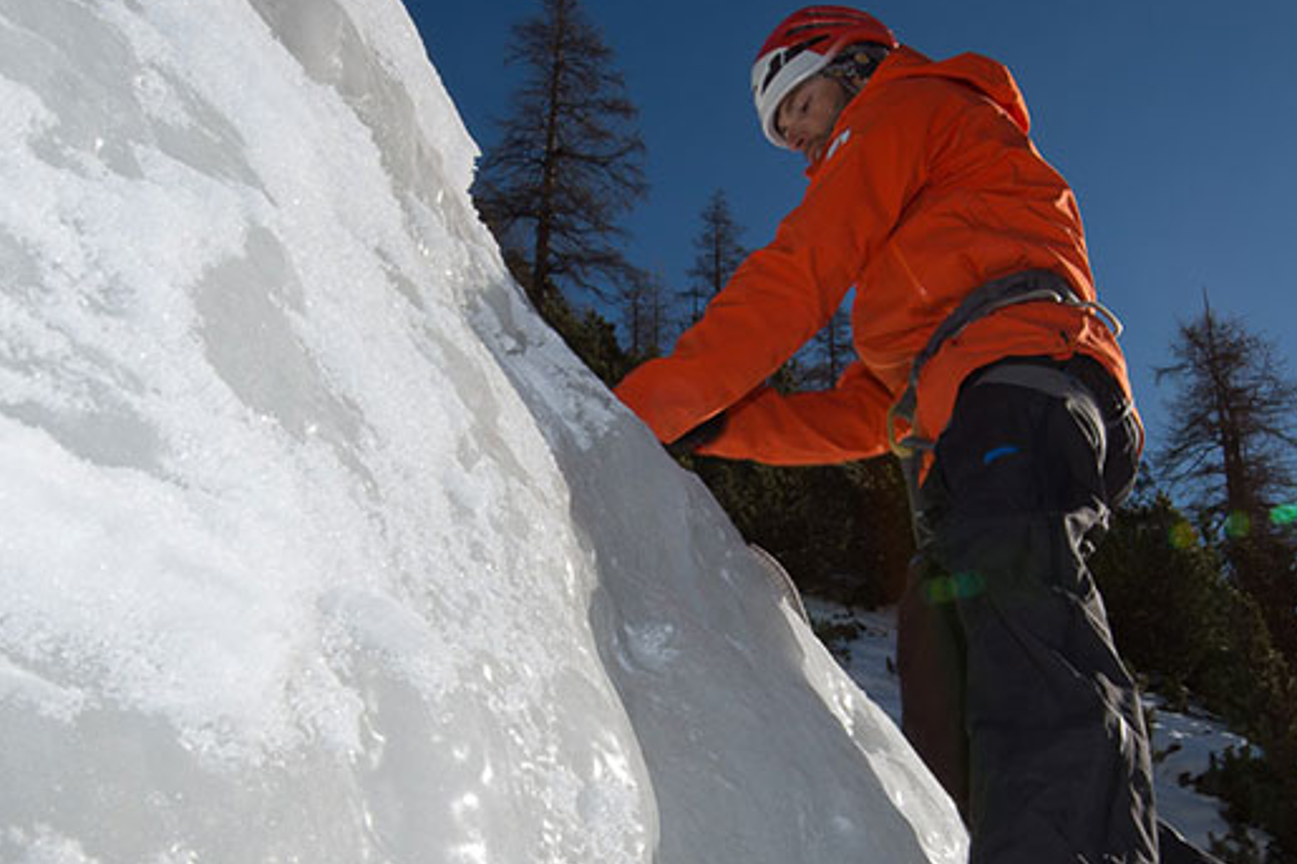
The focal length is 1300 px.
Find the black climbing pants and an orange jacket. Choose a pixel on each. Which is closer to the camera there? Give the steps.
Black climbing pants: at (1066, 701), depth: about 140.1 cm
Orange jacket: at (905, 265), depth: about 175.3 cm
Depths: 140.1 < 175.3
Closer: black climbing pants
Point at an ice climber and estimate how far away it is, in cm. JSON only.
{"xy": [1011, 613], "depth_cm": 146.4}
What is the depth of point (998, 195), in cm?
171.9
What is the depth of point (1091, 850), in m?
1.333
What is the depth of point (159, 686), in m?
0.898
